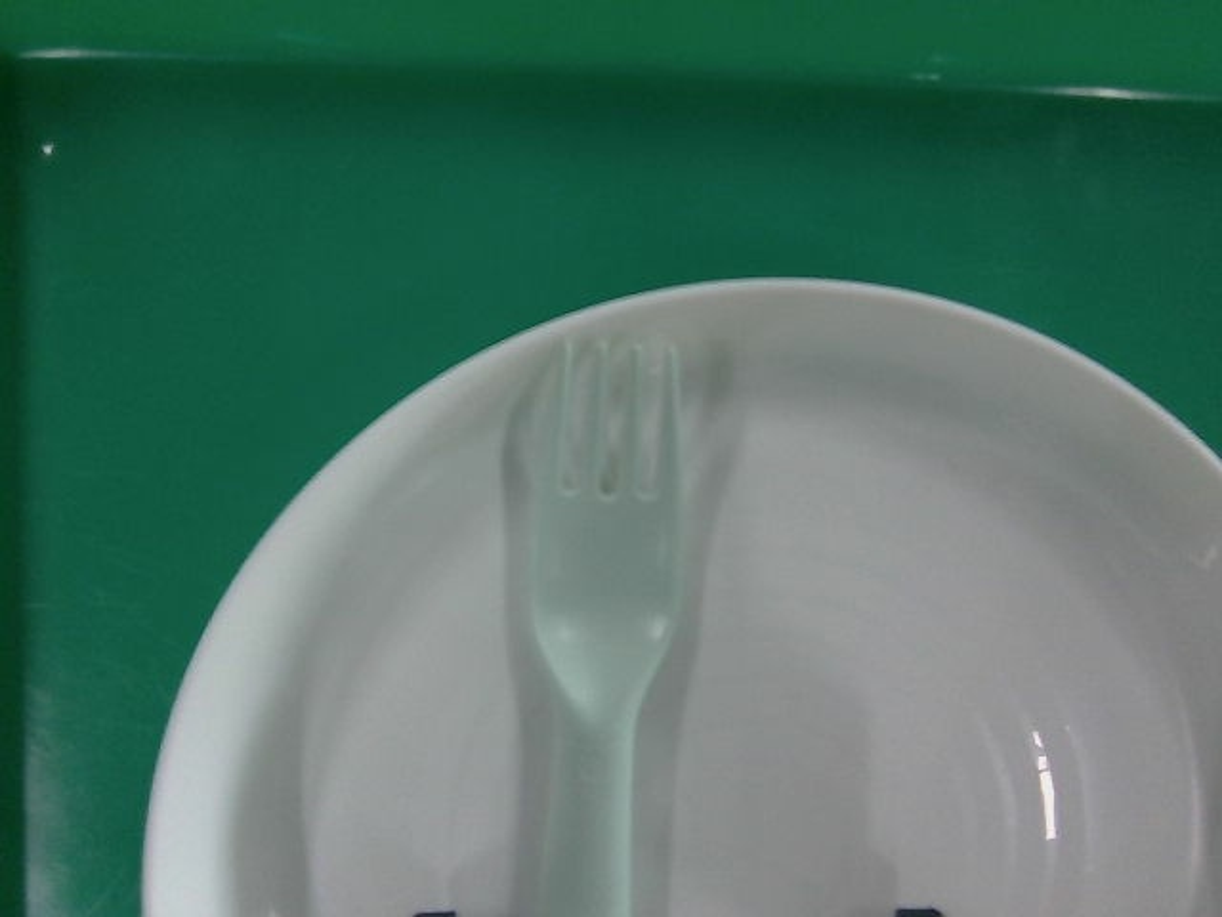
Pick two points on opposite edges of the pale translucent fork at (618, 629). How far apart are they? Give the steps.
Real span ≈ 2.4 cm
Edges: (531, 629), (674, 629)
Span in the image = 674 − 531 = 143 px
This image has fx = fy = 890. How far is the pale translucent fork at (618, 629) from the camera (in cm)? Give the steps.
Depth = focal length × real span ÷ span in the image = 890 × 2.4 ÷ 143 = 14.9 cm
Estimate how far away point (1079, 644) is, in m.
0.152
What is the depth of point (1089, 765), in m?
0.153
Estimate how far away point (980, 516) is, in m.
0.151
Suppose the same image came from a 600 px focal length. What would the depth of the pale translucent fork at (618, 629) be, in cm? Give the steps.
Depth = focal length × real span ÷ span in the image = 600 × 2.4 ÷ 143 = 10.1 cm
